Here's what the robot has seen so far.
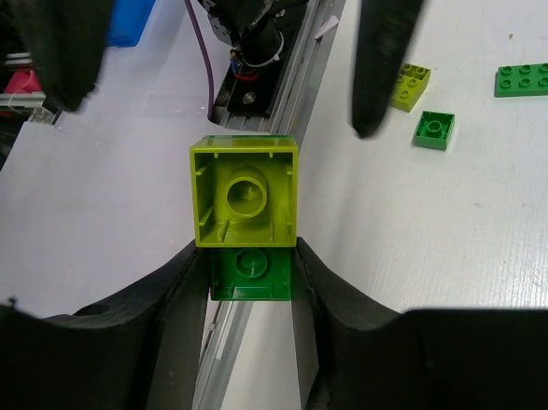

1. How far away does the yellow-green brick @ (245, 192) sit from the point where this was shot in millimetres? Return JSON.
{"value_mm": 116}
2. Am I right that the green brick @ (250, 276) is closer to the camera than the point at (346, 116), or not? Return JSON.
{"value": true}
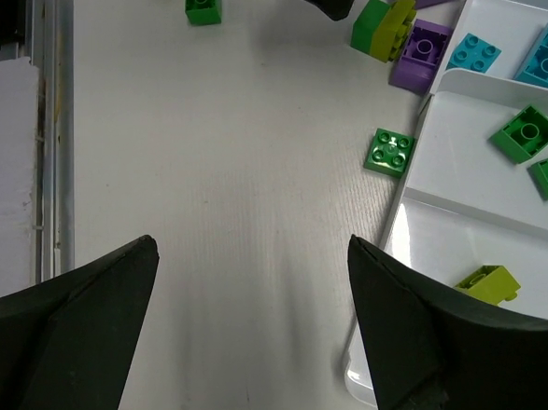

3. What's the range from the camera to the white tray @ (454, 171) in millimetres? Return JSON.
{"value_mm": 309}
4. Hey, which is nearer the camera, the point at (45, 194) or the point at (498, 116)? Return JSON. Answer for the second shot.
{"value": "point at (498, 116)"}
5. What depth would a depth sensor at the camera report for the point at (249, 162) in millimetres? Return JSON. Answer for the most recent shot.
{"value_mm": 338}
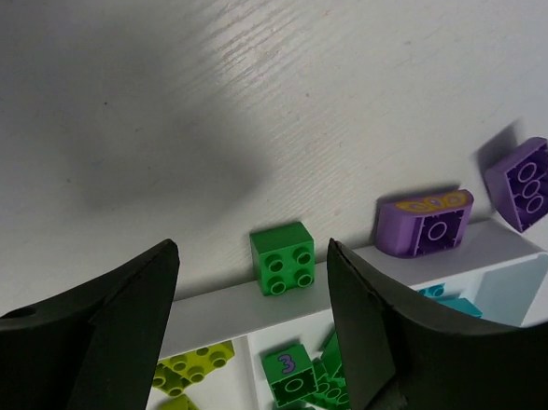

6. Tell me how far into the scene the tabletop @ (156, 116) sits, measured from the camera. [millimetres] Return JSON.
{"value_mm": 159}
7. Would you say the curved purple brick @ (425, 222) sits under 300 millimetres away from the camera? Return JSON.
{"value": true}
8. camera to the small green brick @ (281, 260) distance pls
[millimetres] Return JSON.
{"value_mm": 195}
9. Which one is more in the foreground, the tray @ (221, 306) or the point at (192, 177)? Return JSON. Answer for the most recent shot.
{"value": "point at (192, 177)"}
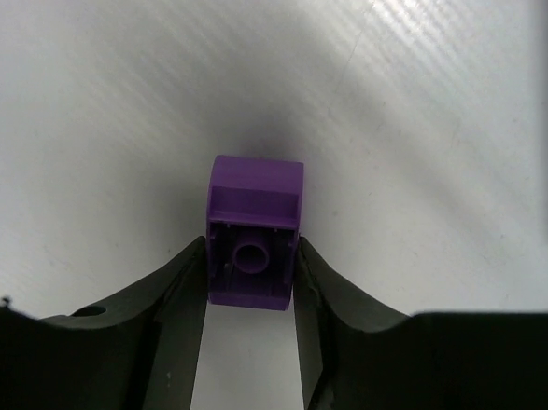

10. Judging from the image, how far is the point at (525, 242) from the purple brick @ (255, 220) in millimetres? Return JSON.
{"value_mm": 112}
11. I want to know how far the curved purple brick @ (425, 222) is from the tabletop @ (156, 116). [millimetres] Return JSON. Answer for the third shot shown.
{"value_mm": 166}
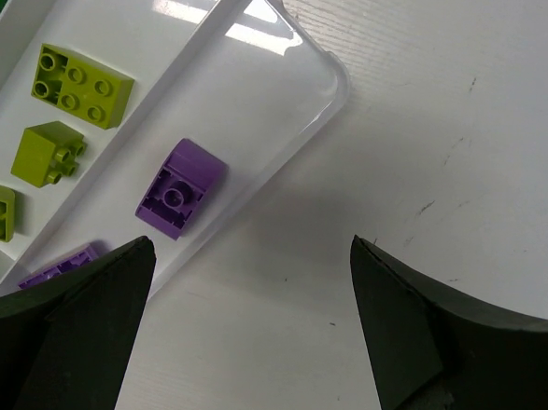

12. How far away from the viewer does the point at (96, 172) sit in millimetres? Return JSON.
{"value_mm": 237}
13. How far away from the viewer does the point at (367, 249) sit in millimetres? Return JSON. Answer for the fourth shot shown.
{"value_mm": 153}
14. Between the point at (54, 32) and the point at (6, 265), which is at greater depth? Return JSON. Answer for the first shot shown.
{"value": "point at (6, 265)"}
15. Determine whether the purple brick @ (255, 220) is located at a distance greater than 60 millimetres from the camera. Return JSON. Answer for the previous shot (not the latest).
{"value": true}
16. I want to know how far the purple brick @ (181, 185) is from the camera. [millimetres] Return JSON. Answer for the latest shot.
{"value_mm": 225}
